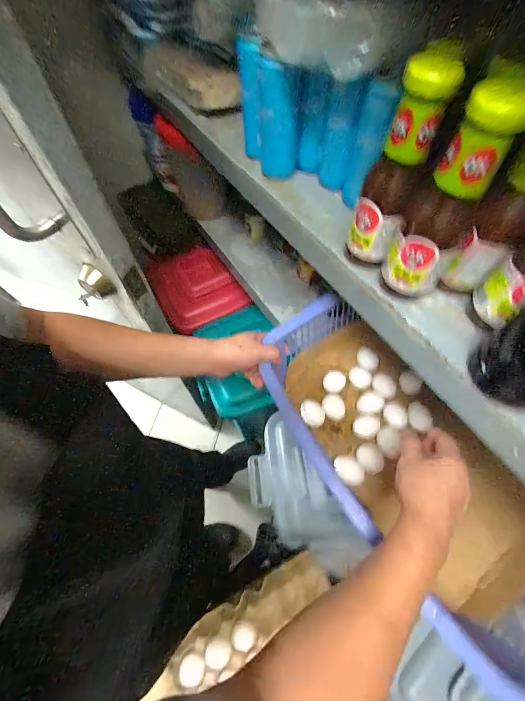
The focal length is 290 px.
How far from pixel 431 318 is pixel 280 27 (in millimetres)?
400

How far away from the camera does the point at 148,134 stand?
2.527 feet

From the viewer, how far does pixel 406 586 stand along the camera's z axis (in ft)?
0.872

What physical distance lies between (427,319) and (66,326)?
1.430 feet

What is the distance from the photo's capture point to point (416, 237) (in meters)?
0.271

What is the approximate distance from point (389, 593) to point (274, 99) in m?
0.584

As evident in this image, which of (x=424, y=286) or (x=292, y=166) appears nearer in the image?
(x=424, y=286)

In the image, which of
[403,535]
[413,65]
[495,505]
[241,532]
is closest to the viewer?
[413,65]

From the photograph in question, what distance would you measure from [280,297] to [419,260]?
57.9 centimetres

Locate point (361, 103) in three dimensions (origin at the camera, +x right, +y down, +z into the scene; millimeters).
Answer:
(116, -289, 336)

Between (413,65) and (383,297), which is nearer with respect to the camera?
(413,65)

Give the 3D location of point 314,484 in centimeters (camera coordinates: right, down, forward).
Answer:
(11.8, 30.7, 65.9)

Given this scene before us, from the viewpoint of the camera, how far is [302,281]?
0.771 m

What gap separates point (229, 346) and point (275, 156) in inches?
13.52

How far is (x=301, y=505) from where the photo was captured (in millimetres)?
674

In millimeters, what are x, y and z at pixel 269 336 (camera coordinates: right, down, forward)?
(12, -24, 486)

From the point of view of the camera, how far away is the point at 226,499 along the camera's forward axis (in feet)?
3.780

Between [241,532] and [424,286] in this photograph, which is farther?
[241,532]

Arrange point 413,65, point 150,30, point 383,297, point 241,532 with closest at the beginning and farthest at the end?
point 413,65, point 383,297, point 150,30, point 241,532

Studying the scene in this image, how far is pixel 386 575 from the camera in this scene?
0.275m

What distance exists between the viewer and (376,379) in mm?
578

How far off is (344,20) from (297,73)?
60 millimetres

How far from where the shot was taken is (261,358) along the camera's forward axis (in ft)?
1.500
